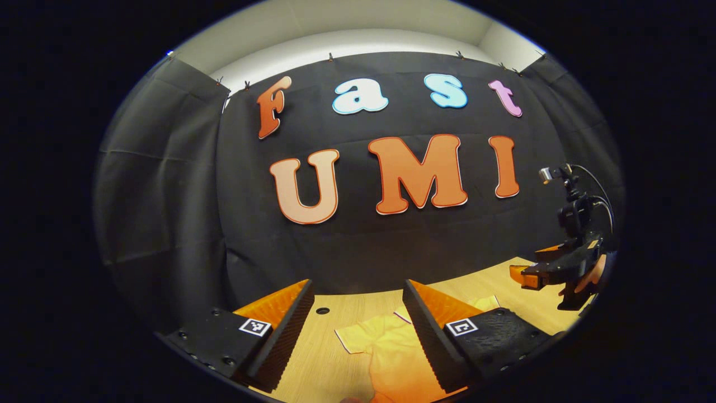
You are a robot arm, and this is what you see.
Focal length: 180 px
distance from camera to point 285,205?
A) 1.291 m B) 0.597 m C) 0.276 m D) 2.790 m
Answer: B
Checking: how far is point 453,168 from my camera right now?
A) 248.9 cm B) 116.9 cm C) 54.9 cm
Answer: C
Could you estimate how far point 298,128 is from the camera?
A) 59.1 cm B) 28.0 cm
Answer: A
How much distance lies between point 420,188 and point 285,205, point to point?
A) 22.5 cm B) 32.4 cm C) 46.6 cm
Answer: C
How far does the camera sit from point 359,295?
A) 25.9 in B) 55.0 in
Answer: A
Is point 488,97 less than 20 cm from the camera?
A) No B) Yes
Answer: A
